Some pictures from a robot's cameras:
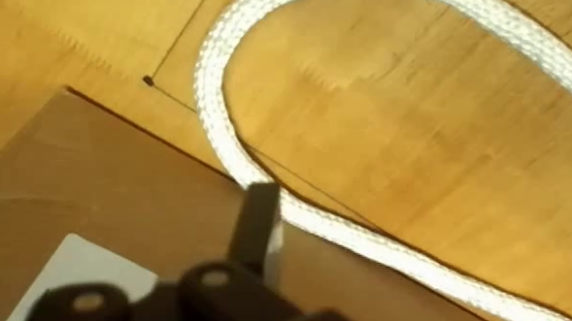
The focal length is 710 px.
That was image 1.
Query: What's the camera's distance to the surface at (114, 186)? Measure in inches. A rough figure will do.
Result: 13 inches
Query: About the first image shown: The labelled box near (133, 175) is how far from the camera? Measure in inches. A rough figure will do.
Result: 14 inches
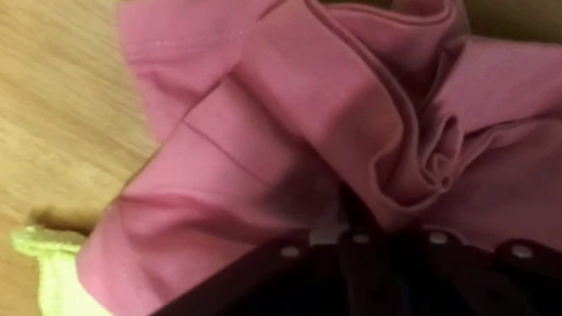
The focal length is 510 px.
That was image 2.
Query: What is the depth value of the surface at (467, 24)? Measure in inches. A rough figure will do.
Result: 6 inches
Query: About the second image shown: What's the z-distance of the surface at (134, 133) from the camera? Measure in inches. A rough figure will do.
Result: 7 inches
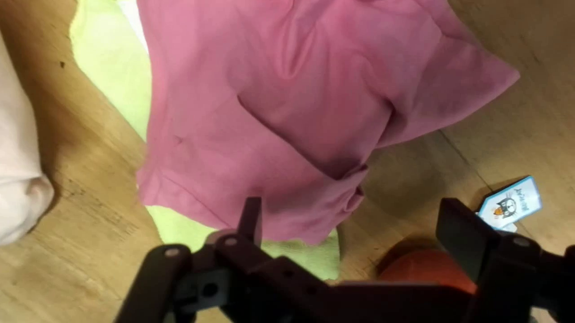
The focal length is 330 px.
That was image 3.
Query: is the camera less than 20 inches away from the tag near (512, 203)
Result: yes
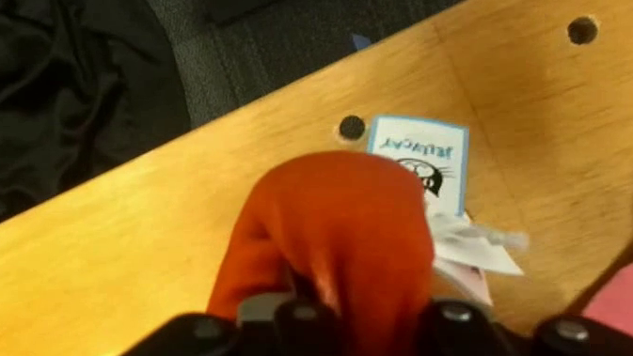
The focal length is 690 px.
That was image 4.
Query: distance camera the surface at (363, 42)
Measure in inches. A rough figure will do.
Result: 44 inches
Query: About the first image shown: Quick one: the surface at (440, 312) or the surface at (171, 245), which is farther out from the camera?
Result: the surface at (440, 312)
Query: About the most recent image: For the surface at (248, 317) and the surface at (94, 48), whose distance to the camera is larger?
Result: the surface at (94, 48)
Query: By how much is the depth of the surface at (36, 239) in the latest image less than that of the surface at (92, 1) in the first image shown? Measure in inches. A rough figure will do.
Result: 3 inches
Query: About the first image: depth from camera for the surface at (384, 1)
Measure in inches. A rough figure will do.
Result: 12 inches
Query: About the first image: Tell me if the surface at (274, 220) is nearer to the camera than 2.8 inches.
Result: no
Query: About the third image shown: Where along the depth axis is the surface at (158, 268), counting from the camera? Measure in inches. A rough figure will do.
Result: 4 inches
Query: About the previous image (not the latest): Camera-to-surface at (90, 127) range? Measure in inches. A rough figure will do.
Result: 10 inches
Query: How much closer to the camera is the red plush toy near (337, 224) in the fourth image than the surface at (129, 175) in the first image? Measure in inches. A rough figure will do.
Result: 8 inches
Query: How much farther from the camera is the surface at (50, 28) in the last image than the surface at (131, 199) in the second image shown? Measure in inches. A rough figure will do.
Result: 36 inches
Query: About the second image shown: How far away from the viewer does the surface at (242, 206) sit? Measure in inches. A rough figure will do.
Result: 6 inches
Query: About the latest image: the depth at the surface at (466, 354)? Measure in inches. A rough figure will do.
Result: 5 inches
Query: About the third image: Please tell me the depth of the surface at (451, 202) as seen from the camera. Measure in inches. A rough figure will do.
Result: 6 inches
